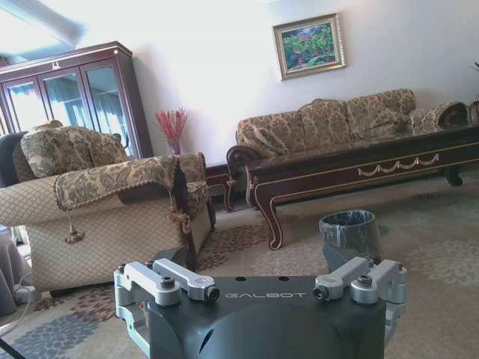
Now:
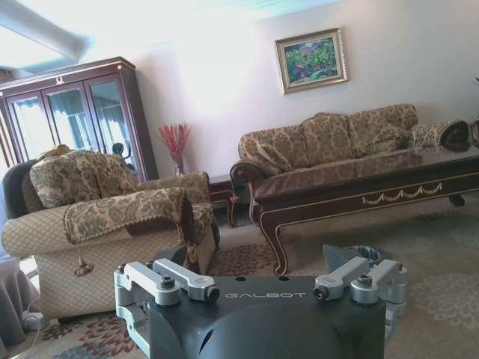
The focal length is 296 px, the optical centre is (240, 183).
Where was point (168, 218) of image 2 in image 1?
[160, 184]
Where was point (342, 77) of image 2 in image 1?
[340, 63]
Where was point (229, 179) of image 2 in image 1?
[226, 162]
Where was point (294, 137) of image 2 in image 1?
[292, 122]
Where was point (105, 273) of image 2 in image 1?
[97, 244]
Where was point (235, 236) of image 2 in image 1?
[231, 219]
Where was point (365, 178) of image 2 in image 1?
[361, 148]
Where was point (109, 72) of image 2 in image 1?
[105, 57]
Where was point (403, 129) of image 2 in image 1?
[401, 114]
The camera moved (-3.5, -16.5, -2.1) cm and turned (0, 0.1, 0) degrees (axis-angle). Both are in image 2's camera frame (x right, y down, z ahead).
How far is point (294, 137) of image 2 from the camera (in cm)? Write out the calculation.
In image 1: (292, 122)
Lens distortion: small
Corrected for the turn = (292, 122) rotated by (0, -0.1, 0) degrees = (291, 122)
Shift in y = 122 - 137 = -15 px
Pixels from centre = 122 - 183 = -61 px
Depth = (focal length · move down - pixels from centre · move ahead) / shift = (296 · (-16.5) - (-61) · (-2.1)) / (-15) = (-4884 - 128.1) / (-15) = -5012.1 / (-15) = 334.1 cm
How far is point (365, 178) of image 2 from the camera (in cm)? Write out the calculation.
In image 1: (361, 148)
Lens distortion: small
Corrected for the turn = (361, 148) rotated by (0, -0.1, 0) degrees = (360, 148)
Shift in y = 148 - 178 = -30 px
Pixels from centre = 148 - 183 = -35 px
Depth = (focal length · move down - pixels from centre · move ahead) / shift = (296 · (-16.5) - (-35) · (-2.1)) / (-30) = (-4884 - 73.5) / (-30) = -4957.5 / (-30) = 165.2 cm
